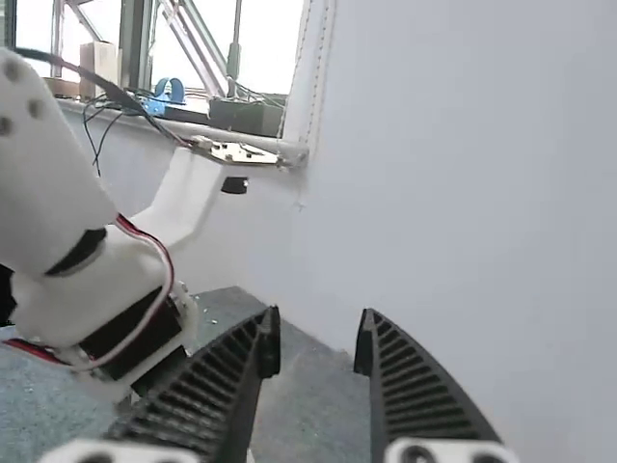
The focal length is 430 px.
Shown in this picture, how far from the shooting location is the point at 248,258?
73.0cm

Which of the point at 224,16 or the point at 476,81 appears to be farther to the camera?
the point at 224,16

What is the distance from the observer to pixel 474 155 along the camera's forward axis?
46.9 centimetres

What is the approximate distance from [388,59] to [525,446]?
46.3 centimetres

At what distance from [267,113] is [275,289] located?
320 mm

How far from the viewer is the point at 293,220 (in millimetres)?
655

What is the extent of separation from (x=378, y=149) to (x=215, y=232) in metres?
0.372

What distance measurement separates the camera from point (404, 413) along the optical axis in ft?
0.276

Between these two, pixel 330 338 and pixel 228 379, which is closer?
pixel 228 379

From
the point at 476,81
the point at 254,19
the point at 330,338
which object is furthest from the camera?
the point at 254,19

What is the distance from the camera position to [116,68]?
1580 mm

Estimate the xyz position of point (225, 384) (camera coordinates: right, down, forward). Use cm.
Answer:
(-2.0, 3.3, 9.4)

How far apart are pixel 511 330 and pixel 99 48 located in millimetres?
1634

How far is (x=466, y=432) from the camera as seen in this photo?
3.11 inches

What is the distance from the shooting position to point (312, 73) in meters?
0.634

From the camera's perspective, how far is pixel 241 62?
1089mm

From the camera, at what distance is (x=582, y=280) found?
40.3 centimetres

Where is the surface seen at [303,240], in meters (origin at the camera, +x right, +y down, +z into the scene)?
(-0.021, 0.013, 0.644)

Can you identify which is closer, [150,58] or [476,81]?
[476,81]

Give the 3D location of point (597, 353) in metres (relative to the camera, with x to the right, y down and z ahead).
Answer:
(0.257, 0.111, 0.399)

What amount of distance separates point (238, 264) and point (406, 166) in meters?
0.358

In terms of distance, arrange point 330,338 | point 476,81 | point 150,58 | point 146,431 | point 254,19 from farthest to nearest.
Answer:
point 150,58
point 254,19
point 330,338
point 476,81
point 146,431

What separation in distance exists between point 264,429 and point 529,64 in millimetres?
438
